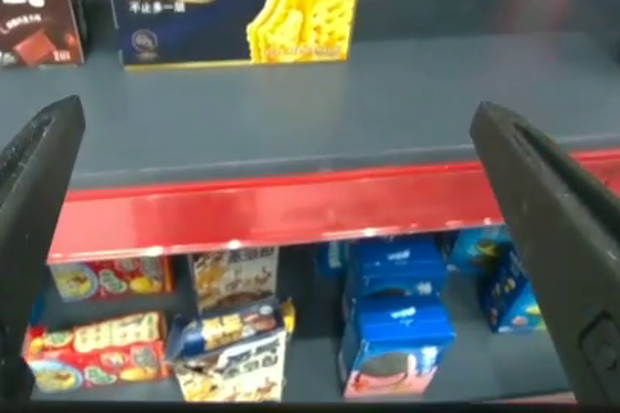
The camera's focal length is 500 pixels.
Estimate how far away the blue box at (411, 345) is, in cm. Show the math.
Actual size ≈ 10.5 cm
Endpoints: (341, 349), (450, 343)
Apparent size = sqrt((450 - 341)^2 + (349 - 343)^2) = 109 px
Distance = focal length * actual size / apparent size = 500 * 10.5 / 109 = 48.2 cm
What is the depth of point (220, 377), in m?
0.455
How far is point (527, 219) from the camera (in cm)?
10.1
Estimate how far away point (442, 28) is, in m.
0.379
